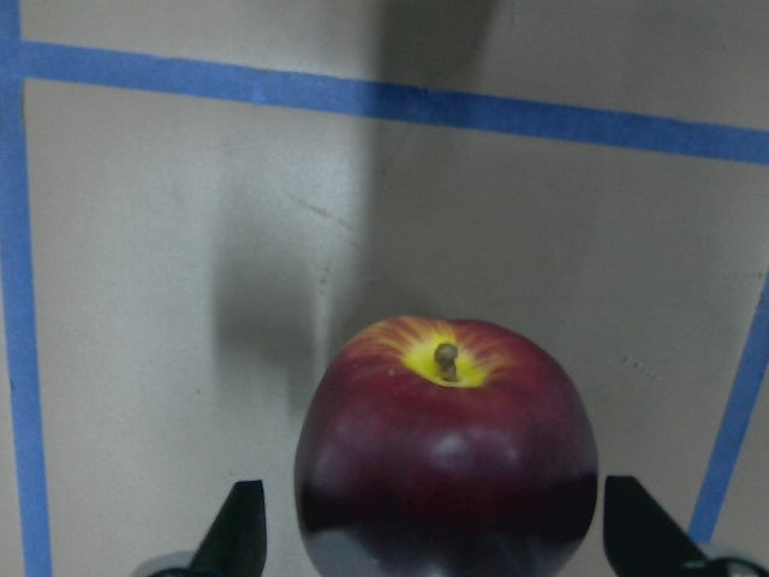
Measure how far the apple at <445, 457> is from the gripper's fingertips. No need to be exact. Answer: 4 centimeters away.
